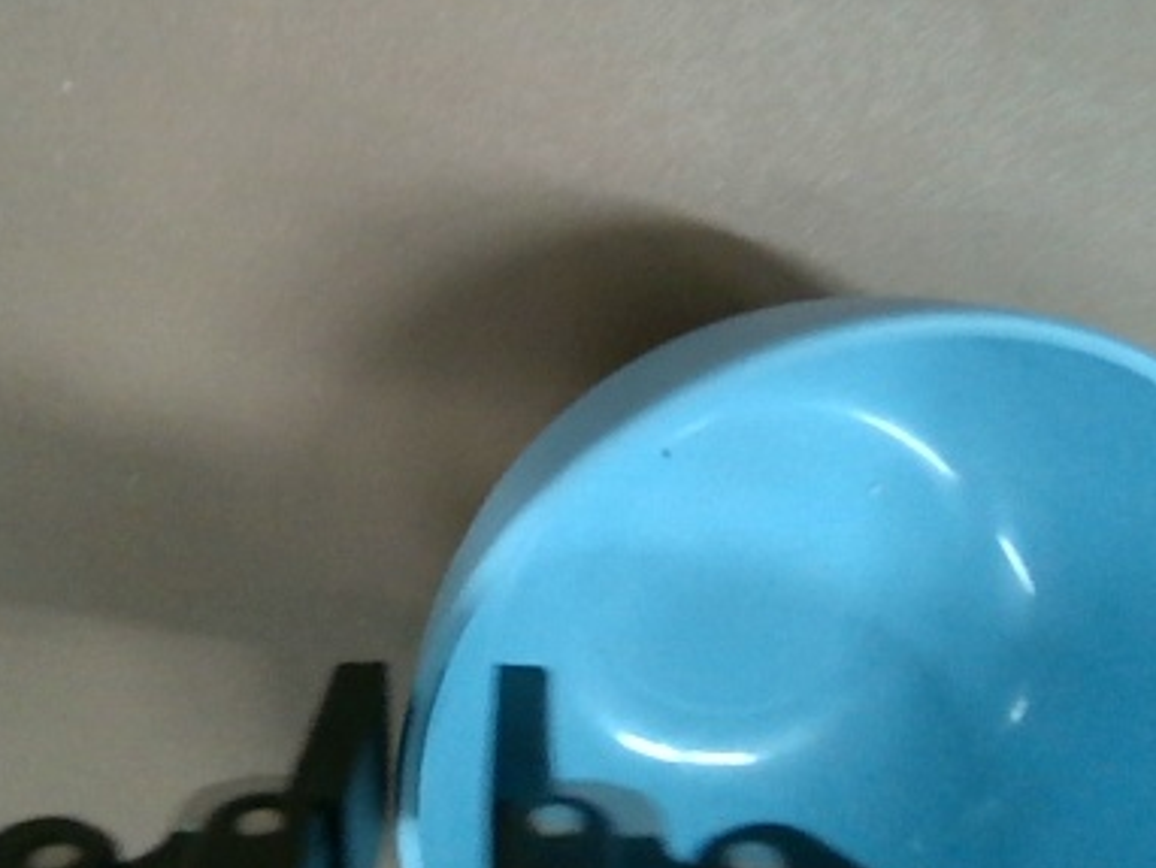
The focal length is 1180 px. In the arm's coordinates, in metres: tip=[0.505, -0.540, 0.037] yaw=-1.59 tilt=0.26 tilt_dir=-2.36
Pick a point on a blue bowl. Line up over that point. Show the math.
Blue bowl: at (942, 591)
Going straight down, the gripper lands at: (438, 782)
Offset right in the picture ≈ 0.086 m
Offset up in the picture ≈ 0.011 m
Picture right, in the arm's axes = (cos(yaw), sin(yaw)) = (cos(-1.59), sin(-1.59)) = (-0.019, -1.000)
Picture up, in the arm's axes = (-sin(yaw), cos(yaw)) = (1.000, -0.019)
Move = offset right * picture right + offset up * picture up = 0.086 * (-0.019, -1.000) + 0.011 * (1.000, -0.019) = (0.009, -0.086) m
New position = tip + move = (0.505, -0.540) + (0.009, -0.086) = (0.514, -0.626) m
Length of the move = sqrt(0.009^2 + (-0.086)^2) = 0.086 m
Lined up already (within 0.02 m)? 0.086 >= 0.02, so no
